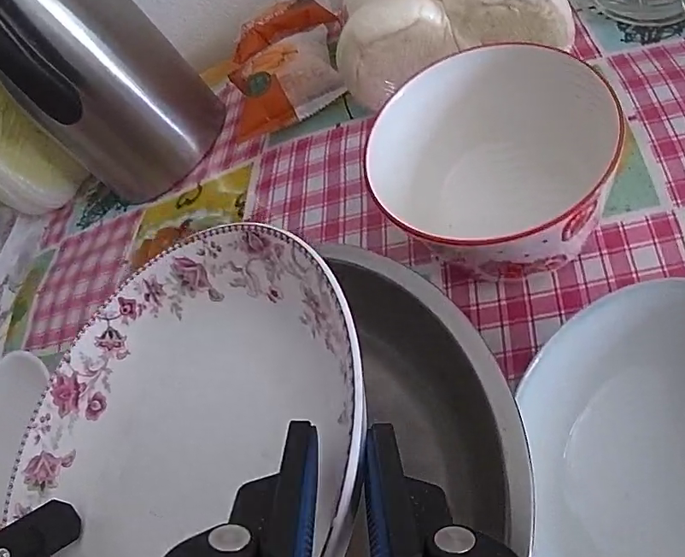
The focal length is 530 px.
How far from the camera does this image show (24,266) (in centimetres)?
50.1

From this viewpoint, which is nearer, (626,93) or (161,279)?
(161,279)

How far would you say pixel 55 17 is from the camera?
0.973 ft

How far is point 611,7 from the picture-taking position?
29.4 cm

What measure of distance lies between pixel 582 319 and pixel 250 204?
24.8cm

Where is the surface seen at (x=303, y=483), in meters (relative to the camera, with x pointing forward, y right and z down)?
(0.094, -0.007, 0.039)

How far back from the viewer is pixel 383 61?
0.959ft

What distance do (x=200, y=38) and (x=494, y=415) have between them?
513mm

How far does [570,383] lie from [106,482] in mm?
185

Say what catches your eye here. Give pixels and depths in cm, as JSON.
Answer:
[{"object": "pale round bowl", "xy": [676, 430], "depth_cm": 15.4}, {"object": "steel thermos jug", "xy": [84, 63], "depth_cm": 32.4}, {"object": "steel basin", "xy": [426, 380], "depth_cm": 17.8}, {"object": "red-rimmed bowl", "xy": [494, 149], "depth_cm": 26.7}]

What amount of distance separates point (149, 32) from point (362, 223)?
0.244 meters

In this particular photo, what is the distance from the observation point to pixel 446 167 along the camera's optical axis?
0.892 feet

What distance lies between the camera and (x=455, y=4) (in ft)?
0.876

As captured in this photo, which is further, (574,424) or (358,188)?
(358,188)

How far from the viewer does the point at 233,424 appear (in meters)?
0.167

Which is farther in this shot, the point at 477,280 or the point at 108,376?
the point at 477,280

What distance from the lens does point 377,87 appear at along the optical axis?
1.016ft

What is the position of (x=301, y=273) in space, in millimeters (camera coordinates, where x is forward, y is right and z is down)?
(160, -12, -1)
